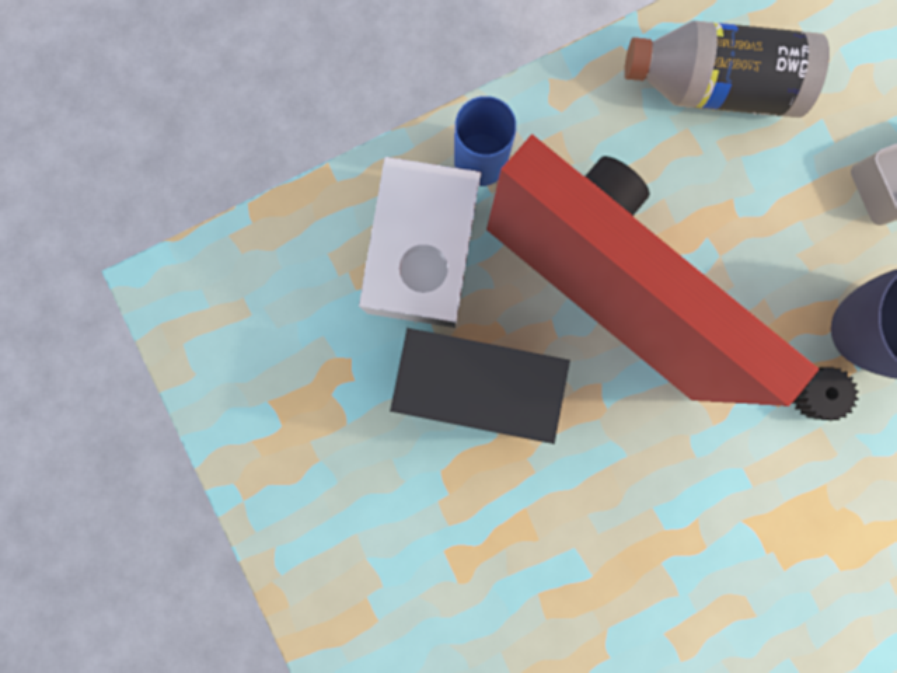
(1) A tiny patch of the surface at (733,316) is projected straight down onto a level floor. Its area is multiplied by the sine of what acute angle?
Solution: 90 degrees
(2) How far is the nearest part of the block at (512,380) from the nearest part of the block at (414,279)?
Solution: 1.1 centimetres
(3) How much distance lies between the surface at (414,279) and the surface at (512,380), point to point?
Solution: 10.8 centimetres
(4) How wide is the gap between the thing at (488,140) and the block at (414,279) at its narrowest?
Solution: 0.4 centimetres
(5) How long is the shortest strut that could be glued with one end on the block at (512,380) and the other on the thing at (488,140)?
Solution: 12.5 centimetres
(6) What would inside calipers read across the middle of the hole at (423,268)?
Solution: 3.5 centimetres
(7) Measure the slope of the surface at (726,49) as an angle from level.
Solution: 3 degrees
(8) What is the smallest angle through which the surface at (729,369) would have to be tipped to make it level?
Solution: 90 degrees
